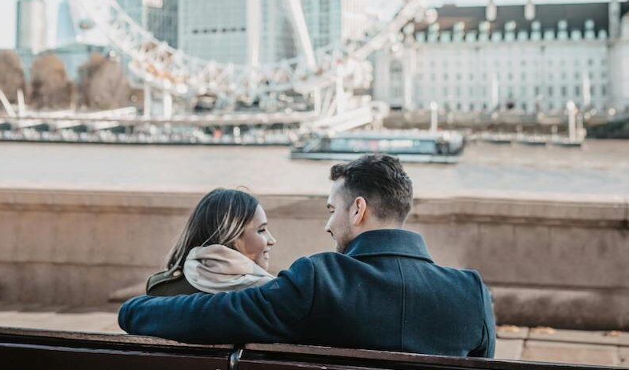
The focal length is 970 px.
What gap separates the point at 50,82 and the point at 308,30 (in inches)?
926

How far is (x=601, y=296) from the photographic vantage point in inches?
143

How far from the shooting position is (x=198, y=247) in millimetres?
1595

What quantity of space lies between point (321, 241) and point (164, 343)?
8.01ft

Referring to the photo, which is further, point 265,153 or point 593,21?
point 593,21

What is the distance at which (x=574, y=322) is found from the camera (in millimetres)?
3652

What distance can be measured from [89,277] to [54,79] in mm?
54632

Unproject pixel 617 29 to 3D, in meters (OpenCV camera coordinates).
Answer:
(20.60, -10.59, 65.90)

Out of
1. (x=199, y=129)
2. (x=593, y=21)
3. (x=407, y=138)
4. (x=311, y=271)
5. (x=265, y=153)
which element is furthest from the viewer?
(x=593, y=21)

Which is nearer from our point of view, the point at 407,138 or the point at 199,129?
the point at 407,138

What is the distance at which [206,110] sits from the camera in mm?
46885

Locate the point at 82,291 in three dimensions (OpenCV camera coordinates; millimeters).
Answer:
(-974, 444, 4057)

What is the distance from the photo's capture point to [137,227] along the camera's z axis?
398 cm

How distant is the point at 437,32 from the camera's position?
6762 cm

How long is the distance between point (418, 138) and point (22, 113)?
82.0ft

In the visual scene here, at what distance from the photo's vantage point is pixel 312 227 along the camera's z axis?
12.7 ft

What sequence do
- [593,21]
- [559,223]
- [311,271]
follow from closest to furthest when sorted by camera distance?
1. [311,271]
2. [559,223]
3. [593,21]

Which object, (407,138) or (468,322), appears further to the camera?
(407,138)

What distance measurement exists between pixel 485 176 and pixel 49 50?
56866 mm

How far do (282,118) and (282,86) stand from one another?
2.91m

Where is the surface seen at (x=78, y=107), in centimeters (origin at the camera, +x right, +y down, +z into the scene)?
(-1348, -442, 5533)

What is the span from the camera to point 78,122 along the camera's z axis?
148ft

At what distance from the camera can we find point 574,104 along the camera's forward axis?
6322 centimetres
